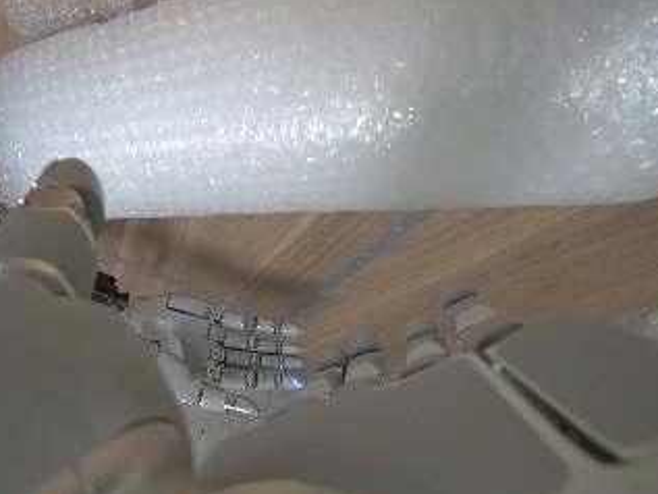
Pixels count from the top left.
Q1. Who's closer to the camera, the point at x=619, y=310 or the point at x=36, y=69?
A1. the point at x=36, y=69

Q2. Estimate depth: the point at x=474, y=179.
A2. about 23.0 cm

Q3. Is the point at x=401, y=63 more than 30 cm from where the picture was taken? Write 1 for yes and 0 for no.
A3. 0

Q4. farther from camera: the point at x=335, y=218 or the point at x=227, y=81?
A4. the point at x=335, y=218

